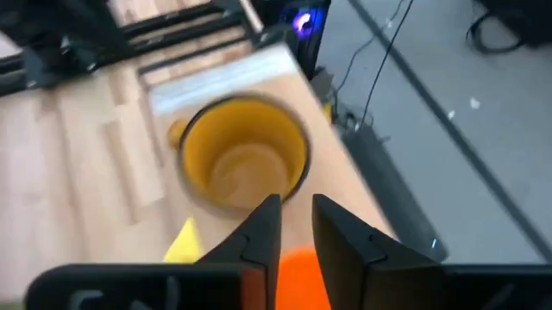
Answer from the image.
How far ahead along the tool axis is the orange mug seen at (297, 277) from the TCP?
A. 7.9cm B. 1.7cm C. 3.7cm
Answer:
A
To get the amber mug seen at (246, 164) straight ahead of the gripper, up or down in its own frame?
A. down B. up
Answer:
A
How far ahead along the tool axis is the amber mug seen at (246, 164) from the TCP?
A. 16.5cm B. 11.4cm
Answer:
A
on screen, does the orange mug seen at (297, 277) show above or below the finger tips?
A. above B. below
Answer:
B
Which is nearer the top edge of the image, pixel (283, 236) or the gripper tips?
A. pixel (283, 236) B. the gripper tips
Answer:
B
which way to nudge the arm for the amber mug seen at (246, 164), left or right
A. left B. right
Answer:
A
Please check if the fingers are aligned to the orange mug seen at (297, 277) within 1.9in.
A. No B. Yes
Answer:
A
